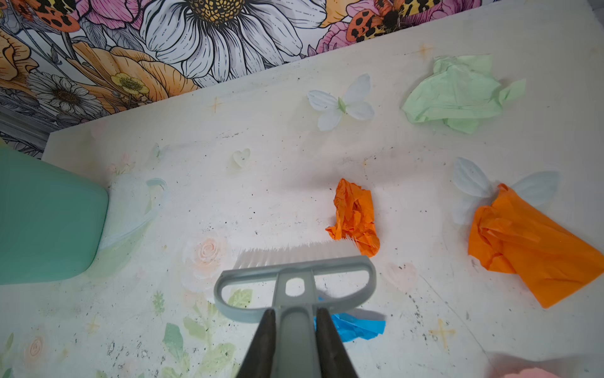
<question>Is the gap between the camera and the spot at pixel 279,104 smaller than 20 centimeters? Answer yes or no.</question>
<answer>No.</answer>
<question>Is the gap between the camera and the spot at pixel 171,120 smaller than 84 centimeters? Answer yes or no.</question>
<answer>Yes.</answer>
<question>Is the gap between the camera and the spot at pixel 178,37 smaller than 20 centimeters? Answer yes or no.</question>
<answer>No.</answer>
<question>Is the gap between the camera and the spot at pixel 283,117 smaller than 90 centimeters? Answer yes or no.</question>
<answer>Yes.</answer>
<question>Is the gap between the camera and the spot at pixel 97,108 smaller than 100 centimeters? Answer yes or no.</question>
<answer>Yes.</answer>
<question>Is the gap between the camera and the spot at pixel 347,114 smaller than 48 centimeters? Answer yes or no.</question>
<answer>Yes.</answer>
